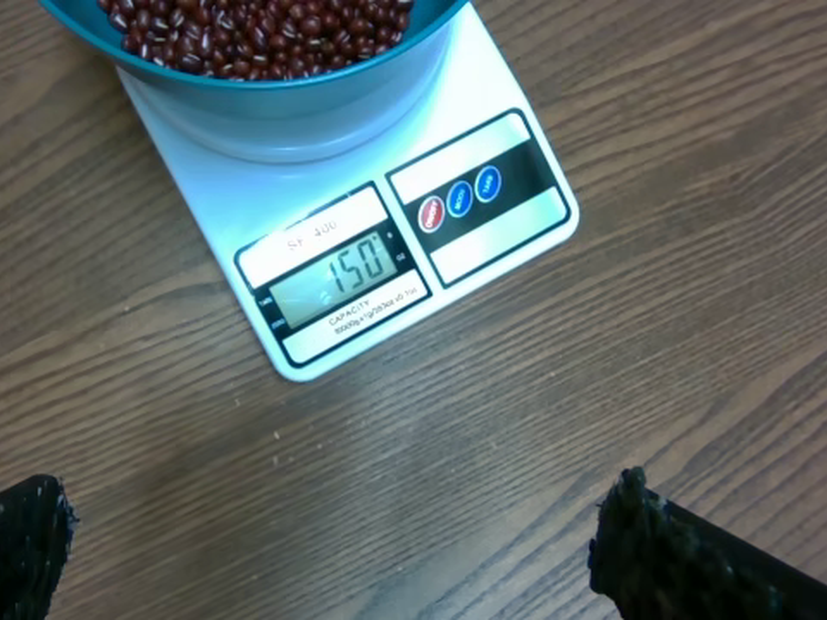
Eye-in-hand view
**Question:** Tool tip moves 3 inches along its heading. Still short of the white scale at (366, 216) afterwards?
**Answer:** Yes.

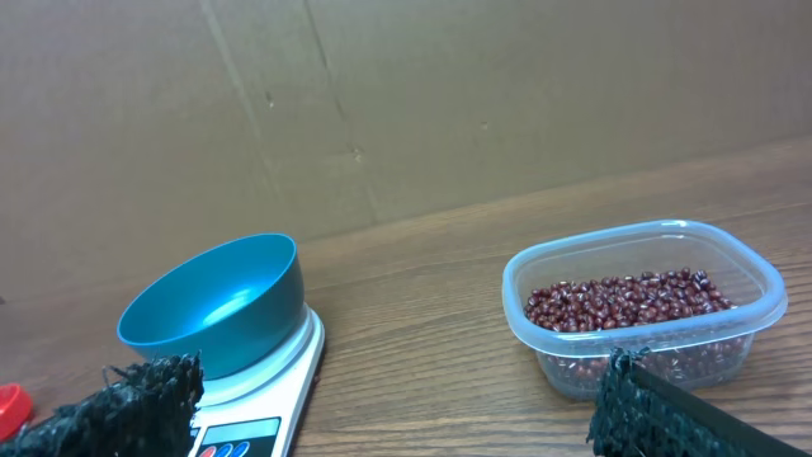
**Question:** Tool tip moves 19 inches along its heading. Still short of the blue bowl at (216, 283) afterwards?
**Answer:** No.

